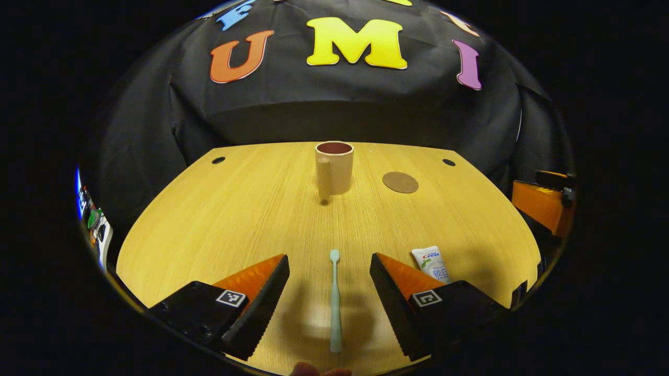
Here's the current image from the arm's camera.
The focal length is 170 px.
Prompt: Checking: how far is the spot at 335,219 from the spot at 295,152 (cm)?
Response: Close to 31.2 cm.

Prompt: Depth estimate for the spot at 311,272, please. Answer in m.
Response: Estimated at 0.192 m.

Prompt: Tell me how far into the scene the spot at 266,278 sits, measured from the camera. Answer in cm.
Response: The camera is 9.9 cm from the spot at 266,278.

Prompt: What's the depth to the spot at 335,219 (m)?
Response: Somewhere near 0.271 m.

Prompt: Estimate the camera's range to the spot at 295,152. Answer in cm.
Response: It's roughly 48.8 cm from the lens.

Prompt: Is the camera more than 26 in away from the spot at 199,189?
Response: no

